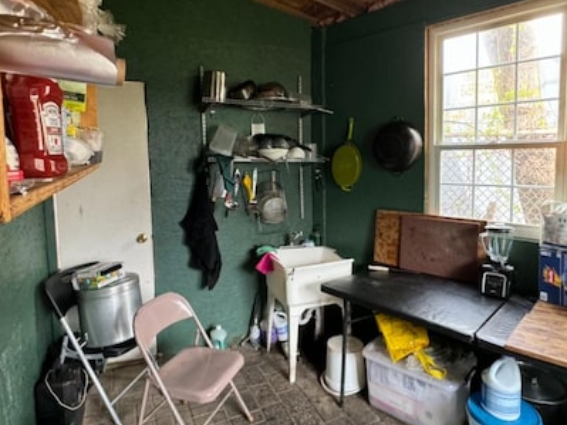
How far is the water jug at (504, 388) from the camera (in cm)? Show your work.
Edges: (505, 356), (505, 420)
Real span ≈ 27.9 cm
Span in pixels = 420 − 356 = 64 px
Focal length ≈ 350 px
Depth = focal length × real span ÷ span in pixels = 350 × 27.9 ÷ 64 = 152.6 cm
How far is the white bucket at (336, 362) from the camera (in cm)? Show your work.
Edges: (337, 335), (337, 396)
Real span ≈ 37.7 cm
Span in pixels = 396 − 335 = 61 px
Depth = focal length × real span ÷ span in pixels = 350 × 37.7 ÷ 61 = 216.3 cm
